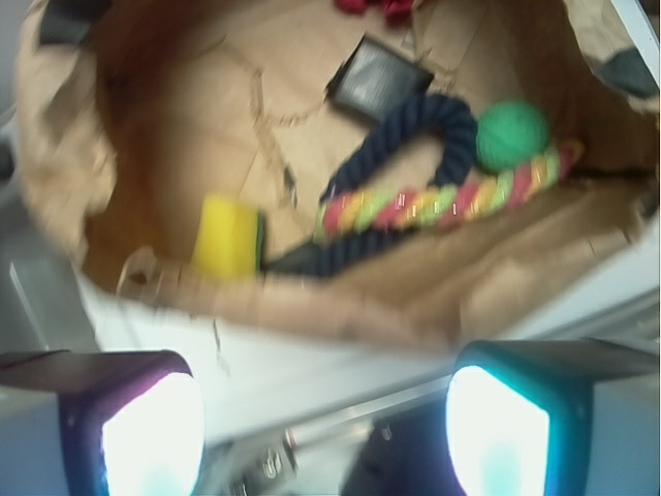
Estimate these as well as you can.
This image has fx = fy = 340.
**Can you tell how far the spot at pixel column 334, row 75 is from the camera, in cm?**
21.3cm, roughly.

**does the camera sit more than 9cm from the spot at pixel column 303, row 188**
Yes.

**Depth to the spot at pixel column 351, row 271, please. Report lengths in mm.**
Close to 201mm.

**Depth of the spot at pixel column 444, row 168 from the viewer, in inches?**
7.5in.

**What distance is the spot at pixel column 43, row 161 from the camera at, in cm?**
Around 13.0cm.

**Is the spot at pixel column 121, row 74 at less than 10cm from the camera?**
No.

